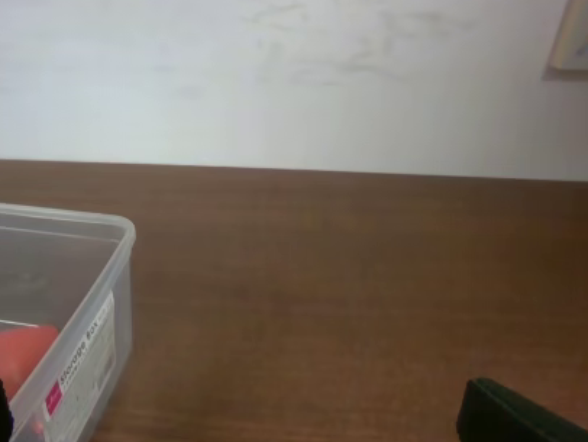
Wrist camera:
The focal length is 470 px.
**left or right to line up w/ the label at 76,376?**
left

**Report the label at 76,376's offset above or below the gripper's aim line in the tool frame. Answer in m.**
0.086 m down

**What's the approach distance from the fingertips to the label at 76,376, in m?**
0.103 m

